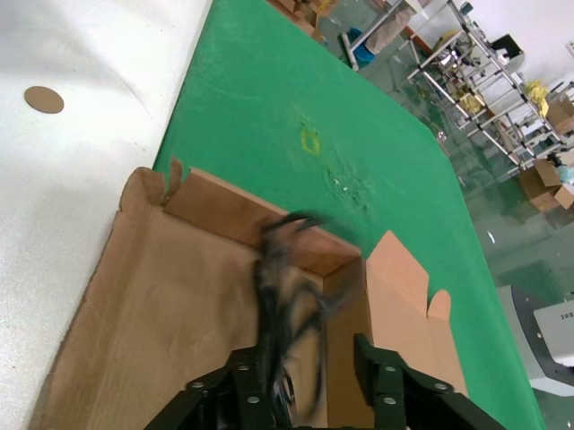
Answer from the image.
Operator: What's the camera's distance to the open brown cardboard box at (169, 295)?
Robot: The depth is 24.8 centimetres.
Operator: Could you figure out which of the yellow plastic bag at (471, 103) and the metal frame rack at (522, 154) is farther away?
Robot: The metal frame rack is more distant.
